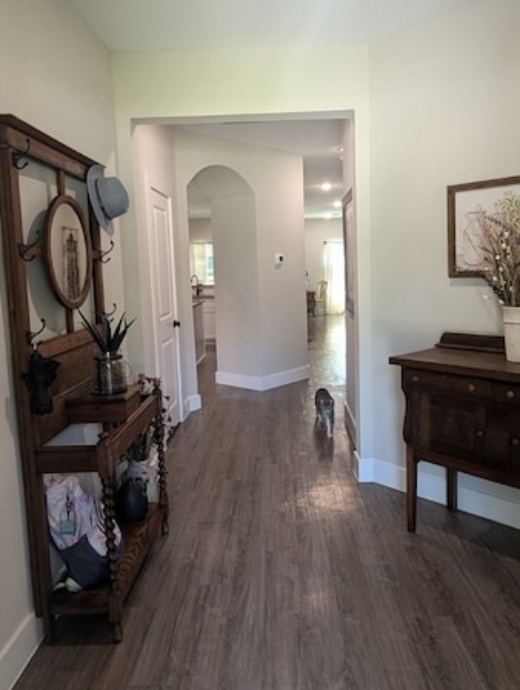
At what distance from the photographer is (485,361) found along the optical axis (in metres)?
2.49

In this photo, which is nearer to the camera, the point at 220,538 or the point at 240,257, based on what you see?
the point at 220,538

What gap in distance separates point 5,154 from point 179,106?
157 cm

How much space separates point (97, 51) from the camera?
2859mm

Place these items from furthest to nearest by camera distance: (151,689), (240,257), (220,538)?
(240,257)
(220,538)
(151,689)

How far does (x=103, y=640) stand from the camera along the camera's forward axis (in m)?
2.07

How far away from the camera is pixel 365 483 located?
11.2 ft

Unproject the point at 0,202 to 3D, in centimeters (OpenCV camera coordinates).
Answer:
(-88, -49, 182)

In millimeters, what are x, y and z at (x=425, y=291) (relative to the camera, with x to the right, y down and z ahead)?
(956, -312, 3047)

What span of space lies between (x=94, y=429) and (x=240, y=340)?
3.61 metres

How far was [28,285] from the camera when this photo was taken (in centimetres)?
198

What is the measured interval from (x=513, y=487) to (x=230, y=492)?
5.36 feet

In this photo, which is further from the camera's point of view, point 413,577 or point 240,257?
point 240,257

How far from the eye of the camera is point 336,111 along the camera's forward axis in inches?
124

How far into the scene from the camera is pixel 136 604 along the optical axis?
2.27m

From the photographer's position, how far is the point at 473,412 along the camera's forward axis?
2.43 metres

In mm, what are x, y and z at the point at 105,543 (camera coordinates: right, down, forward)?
(-611, 786, 2138)

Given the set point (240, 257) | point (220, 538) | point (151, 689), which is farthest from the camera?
point (240, 257)

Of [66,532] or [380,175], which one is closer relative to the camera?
[66,532]

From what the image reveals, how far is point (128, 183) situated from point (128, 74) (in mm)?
626

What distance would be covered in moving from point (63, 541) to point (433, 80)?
2.88 meters

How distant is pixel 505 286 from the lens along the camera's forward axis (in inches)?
96.4

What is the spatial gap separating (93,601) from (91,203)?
1.74 metres
